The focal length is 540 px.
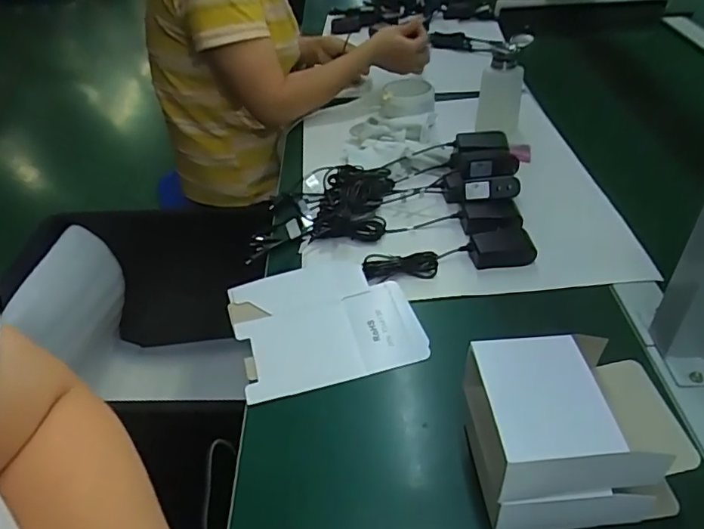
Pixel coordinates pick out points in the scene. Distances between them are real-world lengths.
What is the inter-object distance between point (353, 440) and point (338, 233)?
0.947 feet

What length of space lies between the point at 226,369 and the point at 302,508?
709mm

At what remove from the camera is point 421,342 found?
562 mm

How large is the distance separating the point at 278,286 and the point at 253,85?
1.396 feet

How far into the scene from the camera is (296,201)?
0.749m

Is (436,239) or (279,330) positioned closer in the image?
(279,330)

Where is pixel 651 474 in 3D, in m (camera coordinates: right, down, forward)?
(0.207, 0.145, 0.373)

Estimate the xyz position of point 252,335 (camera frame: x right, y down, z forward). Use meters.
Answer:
(-0.105, 0.075, 0.574)

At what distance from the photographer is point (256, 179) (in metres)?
0.998

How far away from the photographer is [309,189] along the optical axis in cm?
77.4

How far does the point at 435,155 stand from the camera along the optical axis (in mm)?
795

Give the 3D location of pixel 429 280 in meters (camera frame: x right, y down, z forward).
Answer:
(0.092, 0.019, 0.642)

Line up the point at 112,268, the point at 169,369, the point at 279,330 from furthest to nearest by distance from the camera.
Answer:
1. the point at 169,369
2. the point at 112,268
3. the point at 279,330

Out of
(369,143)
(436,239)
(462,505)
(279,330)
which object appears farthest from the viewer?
(369,143)

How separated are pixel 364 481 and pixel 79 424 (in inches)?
10.44

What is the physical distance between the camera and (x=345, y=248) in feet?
2.261

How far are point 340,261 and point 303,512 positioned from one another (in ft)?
0.955

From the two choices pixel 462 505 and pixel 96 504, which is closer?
pixel 96 504

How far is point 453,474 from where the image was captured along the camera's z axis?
47.4cm

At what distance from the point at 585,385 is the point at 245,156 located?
0.810 metres

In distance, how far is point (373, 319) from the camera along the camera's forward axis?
58.8 centimetres

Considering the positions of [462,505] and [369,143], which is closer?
[462,505]

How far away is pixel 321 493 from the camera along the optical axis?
1.553ft
